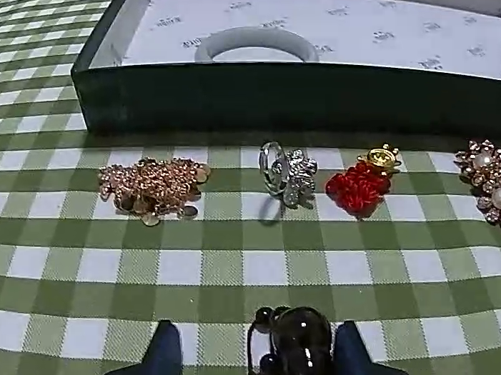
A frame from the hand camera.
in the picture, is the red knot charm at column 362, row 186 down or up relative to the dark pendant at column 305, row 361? up
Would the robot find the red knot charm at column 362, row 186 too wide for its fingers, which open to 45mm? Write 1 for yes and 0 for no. 0
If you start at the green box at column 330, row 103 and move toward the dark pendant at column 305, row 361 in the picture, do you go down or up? down
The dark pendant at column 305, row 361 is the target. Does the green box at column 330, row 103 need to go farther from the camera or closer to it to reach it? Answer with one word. closer
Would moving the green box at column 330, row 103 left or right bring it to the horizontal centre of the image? left
